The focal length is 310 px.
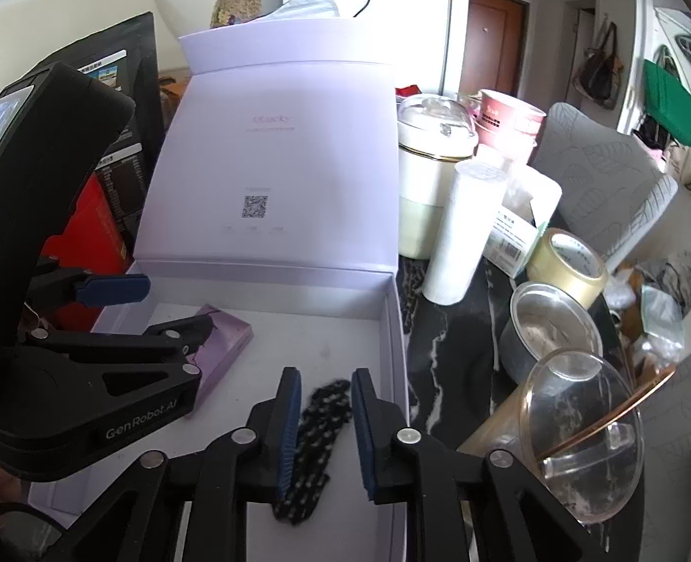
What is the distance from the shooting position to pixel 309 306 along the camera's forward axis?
0.250 meters

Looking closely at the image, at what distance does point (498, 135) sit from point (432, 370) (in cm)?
27.3

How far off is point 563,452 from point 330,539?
145 mm

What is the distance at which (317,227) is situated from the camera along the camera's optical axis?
0.225 meters

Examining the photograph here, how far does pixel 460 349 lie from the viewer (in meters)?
0.249

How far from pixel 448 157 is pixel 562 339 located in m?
0.196

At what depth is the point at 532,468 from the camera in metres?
0.078

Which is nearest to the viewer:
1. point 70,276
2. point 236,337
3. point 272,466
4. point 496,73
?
point 272,466

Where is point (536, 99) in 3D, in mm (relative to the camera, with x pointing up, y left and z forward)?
(1829, -1936, 2235)

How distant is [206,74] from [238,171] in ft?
0.504

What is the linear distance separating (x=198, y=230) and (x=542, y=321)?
312 millimetres

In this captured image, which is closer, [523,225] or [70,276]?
[70,276]

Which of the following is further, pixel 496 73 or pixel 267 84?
pixel 496 73

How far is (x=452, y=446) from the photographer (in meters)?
0.186

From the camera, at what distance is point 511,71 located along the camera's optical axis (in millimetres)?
2517

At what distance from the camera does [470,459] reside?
0.066 meters

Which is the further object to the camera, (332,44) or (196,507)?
(332,44)

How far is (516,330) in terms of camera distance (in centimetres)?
19.7

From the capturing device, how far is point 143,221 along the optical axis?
0.225 metres

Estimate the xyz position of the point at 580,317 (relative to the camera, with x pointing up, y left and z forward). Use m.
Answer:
(-0.029, -0.212, 0.215)

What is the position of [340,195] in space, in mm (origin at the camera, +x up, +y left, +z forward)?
(66, 4, 229)

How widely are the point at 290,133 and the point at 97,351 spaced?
223mm

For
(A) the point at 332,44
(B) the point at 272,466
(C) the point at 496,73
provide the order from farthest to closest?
(C) the point at 496,73 > (A) the point at 332,44 > (B) the point at 272,466
